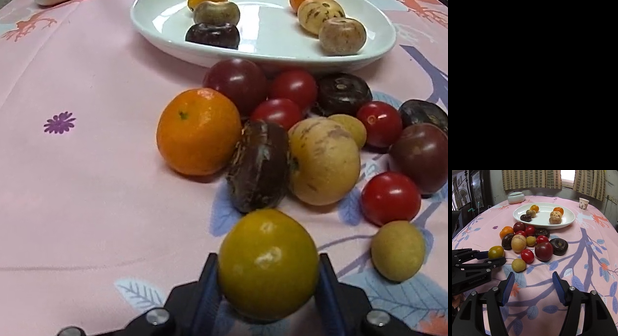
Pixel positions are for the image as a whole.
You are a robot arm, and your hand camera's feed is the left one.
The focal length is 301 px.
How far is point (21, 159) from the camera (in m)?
0.15
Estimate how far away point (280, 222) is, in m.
0.10
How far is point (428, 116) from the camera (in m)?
0.18
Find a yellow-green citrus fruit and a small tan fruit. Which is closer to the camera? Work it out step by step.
Yellow-green citrus fruit: at (268, 265), depth ≈ 9.3 cm
Small tan fruit: at (397, 251), depth ≈ 11.6 cm
Comparison: 9.3 < 11.6
Closer: yellow-green citrus fruit
